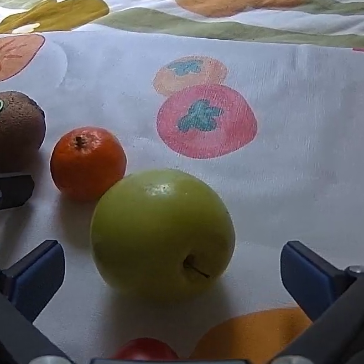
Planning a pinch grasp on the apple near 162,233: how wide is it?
47 millimetres

